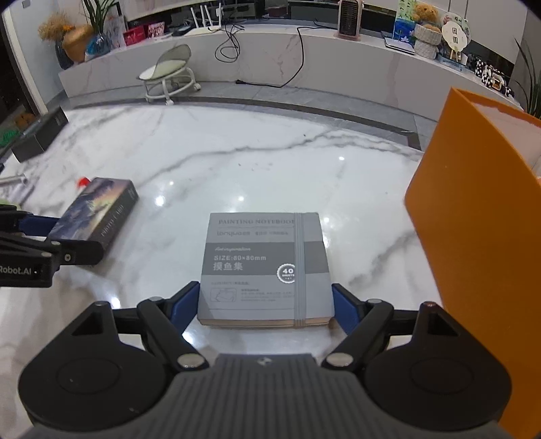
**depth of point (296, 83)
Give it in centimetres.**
~115.8 centimetres

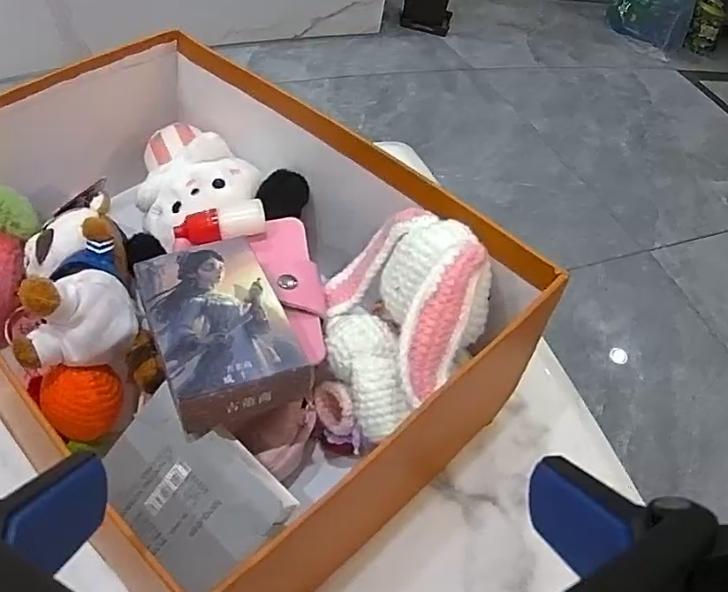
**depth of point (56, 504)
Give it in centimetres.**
~10.2 centimetres

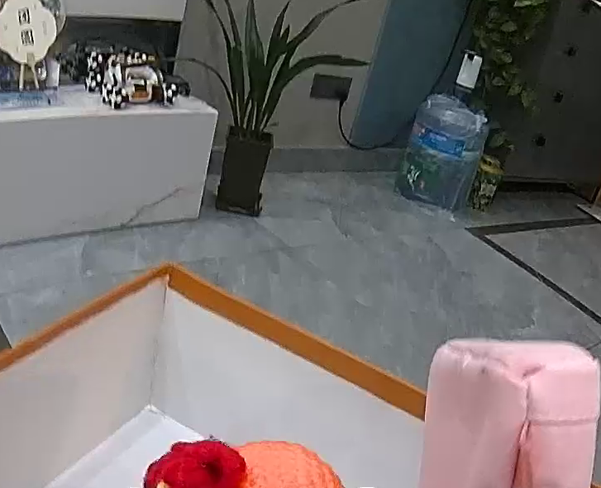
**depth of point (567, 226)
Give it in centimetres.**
~261.3 centimetres

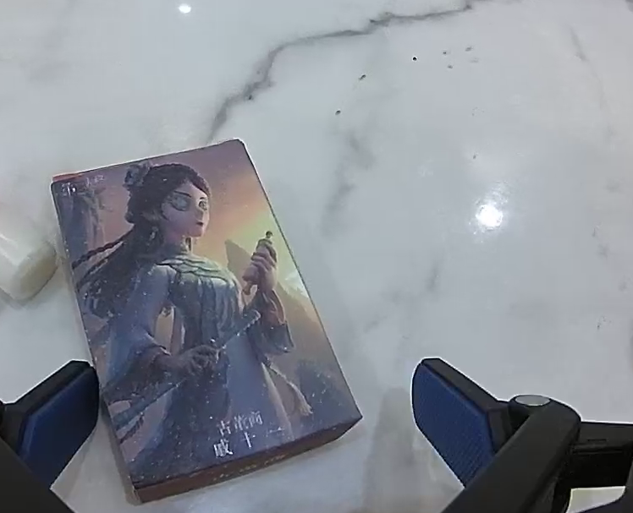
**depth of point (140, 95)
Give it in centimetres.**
~21.5 centimetres

